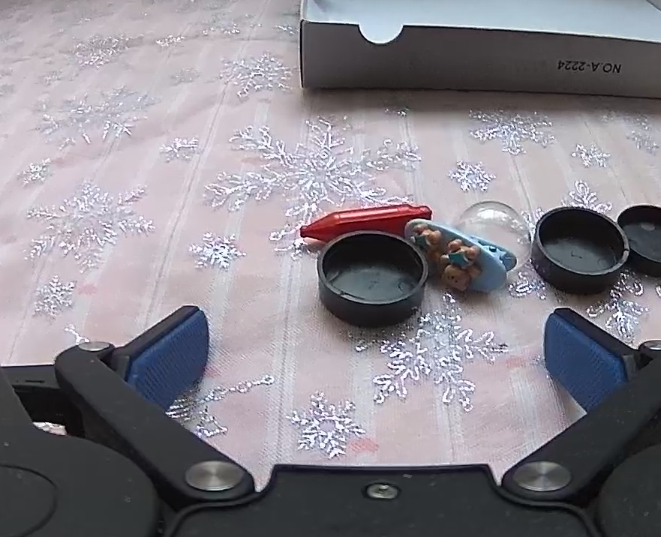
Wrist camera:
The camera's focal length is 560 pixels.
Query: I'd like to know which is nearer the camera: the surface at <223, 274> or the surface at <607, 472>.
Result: The surface at <607, 472>.
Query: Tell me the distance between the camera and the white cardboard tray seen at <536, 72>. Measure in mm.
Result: 254 mm.
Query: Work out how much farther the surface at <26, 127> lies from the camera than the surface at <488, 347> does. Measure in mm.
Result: 90 mm.
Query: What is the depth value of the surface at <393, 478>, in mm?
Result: 65 mm.
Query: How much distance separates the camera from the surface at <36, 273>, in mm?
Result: 178 mm.
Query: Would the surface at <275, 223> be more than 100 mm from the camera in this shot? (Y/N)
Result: Y.
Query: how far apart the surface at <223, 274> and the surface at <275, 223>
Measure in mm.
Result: 30 mm.
